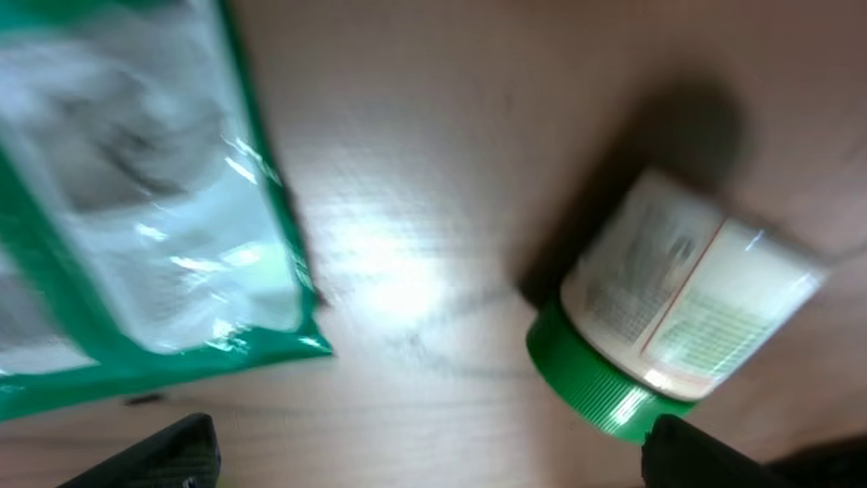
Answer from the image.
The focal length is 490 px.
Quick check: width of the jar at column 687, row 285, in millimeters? 82 mm
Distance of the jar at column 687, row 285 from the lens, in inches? 5.9 in from the camera.
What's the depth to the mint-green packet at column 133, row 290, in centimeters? That's 15.7 cm.
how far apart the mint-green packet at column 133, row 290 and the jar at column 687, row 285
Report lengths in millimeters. I'd say 177 mm.
